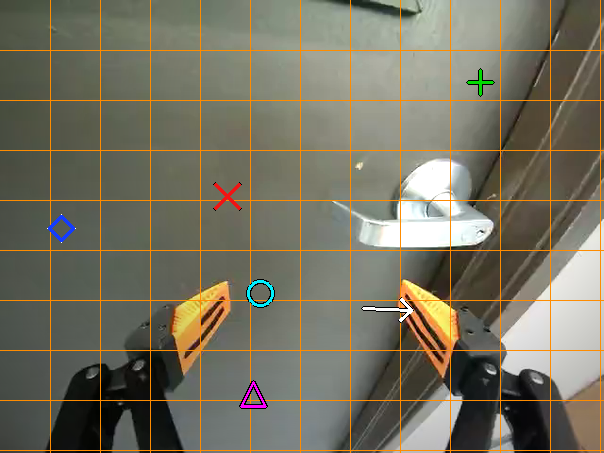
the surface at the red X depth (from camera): 0.21 meters
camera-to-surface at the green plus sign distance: 0.20 meters
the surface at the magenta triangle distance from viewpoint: 0.42 meters
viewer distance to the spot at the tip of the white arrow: 0.16 meters
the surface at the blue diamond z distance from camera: 0.21 meters
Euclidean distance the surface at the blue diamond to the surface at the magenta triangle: 0.39 meters
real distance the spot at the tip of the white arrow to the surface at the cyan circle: 0.18 meters
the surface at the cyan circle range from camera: 0.29 meters
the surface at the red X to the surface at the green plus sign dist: 0.25 meters
